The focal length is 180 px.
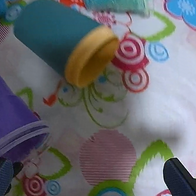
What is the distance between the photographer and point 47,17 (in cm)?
16.1

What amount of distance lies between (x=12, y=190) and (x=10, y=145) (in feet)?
0.354

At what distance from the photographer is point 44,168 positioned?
0.174 meters

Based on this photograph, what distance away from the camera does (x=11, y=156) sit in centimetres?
12.5

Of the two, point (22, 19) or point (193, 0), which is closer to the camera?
point (22, 19)

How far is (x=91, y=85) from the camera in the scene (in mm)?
195

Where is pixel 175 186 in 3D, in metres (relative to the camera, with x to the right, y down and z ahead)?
(0.046, 0.051, 0.089)

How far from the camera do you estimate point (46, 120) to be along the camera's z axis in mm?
188

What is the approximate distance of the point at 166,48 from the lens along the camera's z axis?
20.4cm

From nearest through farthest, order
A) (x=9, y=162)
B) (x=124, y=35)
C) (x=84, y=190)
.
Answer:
(x=9, y=162), (x=84, y=190), (x=124, y=35)

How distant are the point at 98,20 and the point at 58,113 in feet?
0.421

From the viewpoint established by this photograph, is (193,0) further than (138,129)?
Yes

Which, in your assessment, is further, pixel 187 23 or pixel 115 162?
pixel 187 23

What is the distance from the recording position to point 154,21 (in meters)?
0.215

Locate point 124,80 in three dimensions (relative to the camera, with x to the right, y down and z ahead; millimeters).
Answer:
(29, -20, 195)

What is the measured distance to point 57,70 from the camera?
0.167m

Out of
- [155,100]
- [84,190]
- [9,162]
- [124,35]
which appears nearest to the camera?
[9,162]

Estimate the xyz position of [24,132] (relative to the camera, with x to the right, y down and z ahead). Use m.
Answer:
(-0.048, 0.022, 0.109)

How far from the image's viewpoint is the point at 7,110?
11.6cm

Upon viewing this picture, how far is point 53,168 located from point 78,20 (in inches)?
5.87

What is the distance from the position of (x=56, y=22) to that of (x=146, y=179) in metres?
0.179

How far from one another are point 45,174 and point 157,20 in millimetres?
232

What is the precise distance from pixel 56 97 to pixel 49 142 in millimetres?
49
